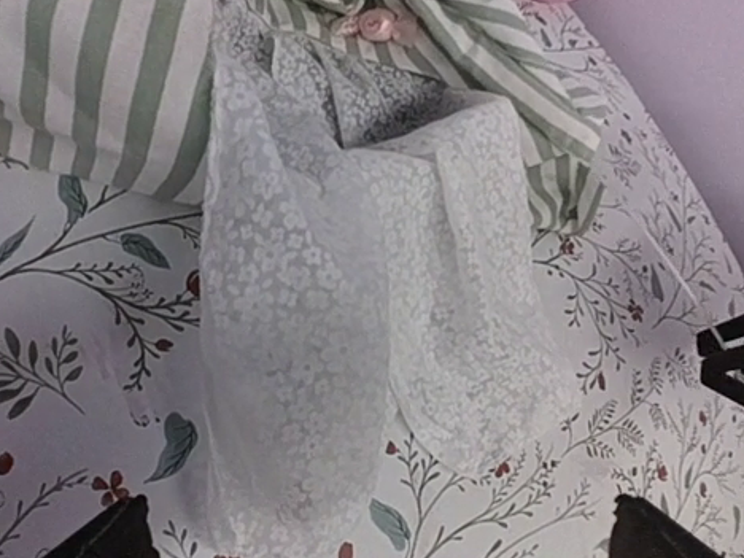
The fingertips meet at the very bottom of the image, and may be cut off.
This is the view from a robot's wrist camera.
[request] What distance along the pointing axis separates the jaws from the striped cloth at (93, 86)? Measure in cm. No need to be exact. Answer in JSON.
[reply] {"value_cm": 8}
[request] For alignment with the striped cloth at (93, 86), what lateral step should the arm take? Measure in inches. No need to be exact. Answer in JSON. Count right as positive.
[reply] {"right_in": -3}
